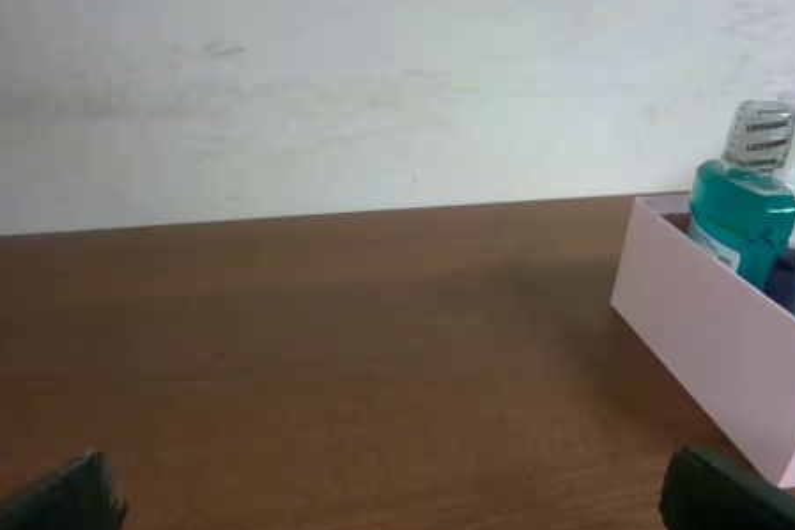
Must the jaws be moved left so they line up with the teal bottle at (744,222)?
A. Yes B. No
B. No

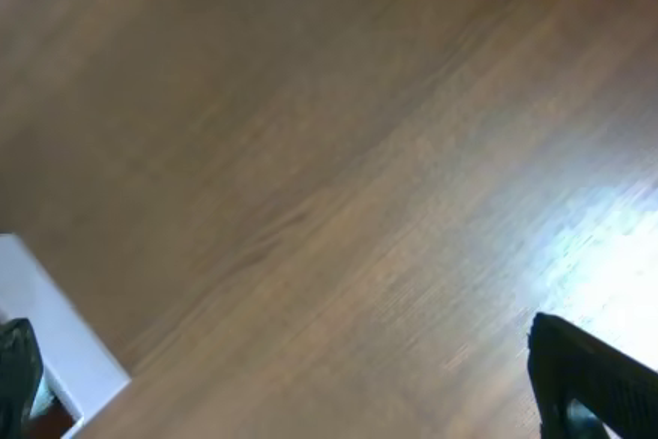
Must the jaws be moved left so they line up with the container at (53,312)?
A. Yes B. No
A. Yes

